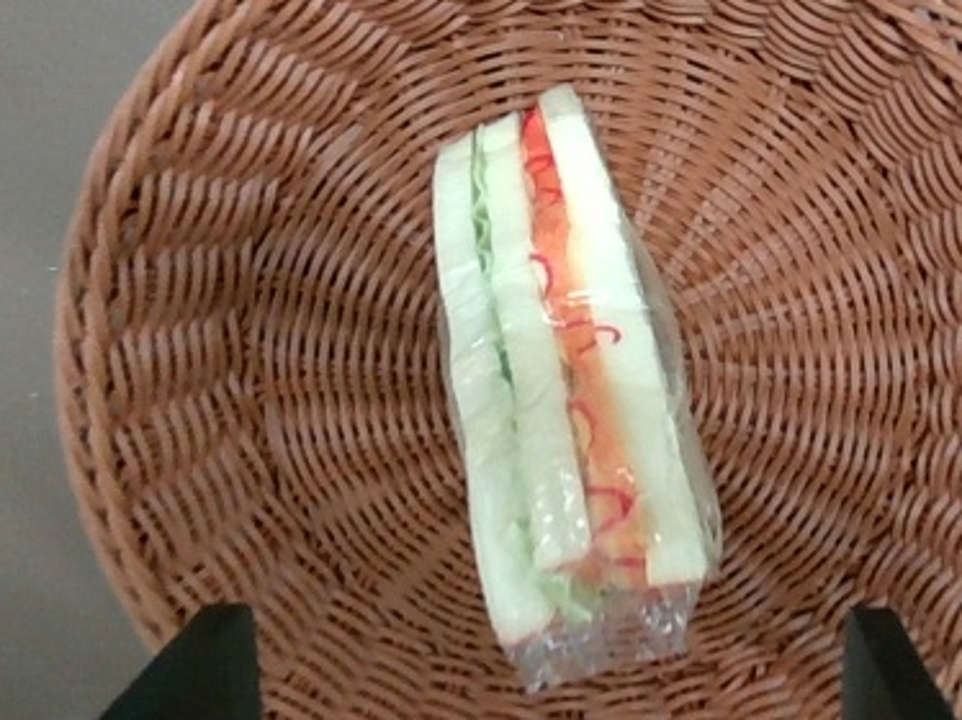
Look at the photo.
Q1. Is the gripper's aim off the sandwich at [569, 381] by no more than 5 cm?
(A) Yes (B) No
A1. A

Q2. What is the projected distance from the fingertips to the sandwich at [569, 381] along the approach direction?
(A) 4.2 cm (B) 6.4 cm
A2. B

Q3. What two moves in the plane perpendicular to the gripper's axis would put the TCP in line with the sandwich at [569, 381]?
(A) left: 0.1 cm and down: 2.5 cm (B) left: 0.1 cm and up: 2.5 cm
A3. B

